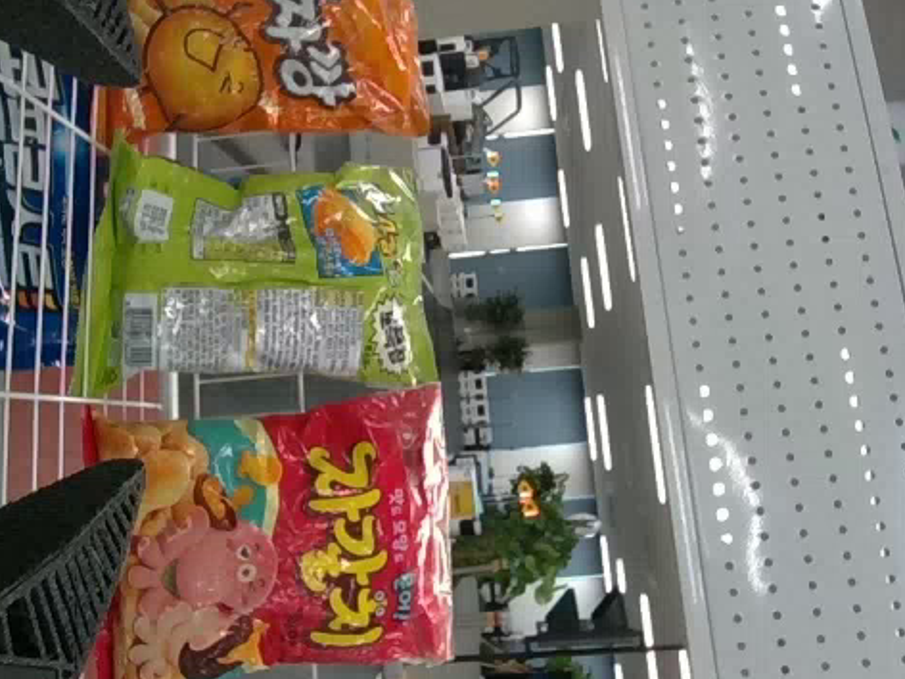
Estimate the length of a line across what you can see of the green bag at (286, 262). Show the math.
True size ≈ 20.9 cm
Edges: (90, 270), (421, 258)
Apparent size = √((421 - 90)² + (270 - 258)²) = 331 px
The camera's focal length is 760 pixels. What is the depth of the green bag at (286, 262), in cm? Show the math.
Distance from the camera = focal length · true size / apparent size = 760 · 20.9 / 331 = 48.0 cm
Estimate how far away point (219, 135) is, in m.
0.509
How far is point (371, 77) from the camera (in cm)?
50.3
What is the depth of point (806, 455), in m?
0.470
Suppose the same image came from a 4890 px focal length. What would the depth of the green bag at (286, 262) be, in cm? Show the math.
Distance from the camera = focal length · true size / apparent size = 4890 · 20.9 / 331 = 308.8 cm
